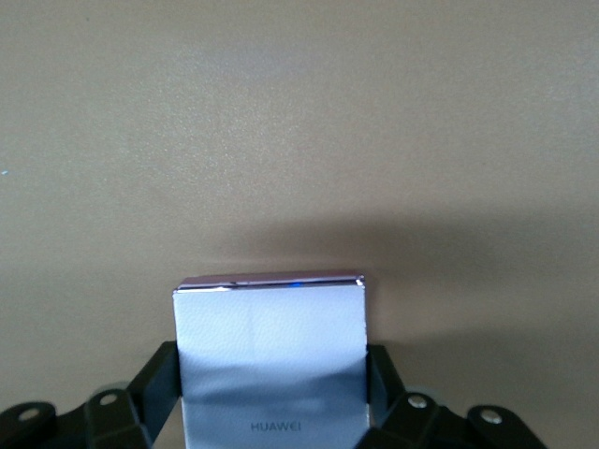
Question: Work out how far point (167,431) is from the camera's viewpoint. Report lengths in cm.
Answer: 16.1 cm.

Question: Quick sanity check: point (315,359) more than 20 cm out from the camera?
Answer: Nope.

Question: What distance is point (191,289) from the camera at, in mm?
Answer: 137 mm.

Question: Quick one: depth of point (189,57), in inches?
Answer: 5.9 in.

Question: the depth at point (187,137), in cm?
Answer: 15.2 cm.

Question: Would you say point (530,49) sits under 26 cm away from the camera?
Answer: Yep.

